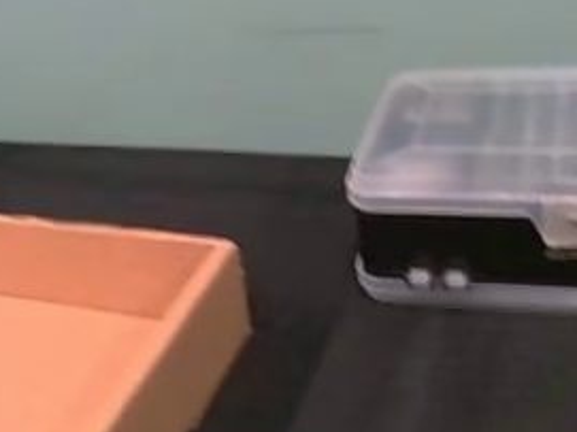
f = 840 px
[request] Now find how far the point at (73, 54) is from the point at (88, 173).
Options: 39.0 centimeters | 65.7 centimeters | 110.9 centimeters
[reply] 39.0 centimeters
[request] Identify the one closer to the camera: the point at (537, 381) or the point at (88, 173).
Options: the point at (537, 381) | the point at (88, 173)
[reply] the point at (537, 381)
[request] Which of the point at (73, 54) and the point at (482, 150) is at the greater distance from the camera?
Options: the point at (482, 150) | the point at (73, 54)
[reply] the point at (73, 54)
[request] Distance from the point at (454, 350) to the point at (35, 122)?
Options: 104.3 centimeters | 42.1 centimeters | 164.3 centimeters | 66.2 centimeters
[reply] 66.2 centimeters
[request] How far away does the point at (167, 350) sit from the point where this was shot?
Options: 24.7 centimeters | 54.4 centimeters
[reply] 24.7 centimeters
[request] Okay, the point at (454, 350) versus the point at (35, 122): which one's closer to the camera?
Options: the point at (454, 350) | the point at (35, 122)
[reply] the point at (454, 350)
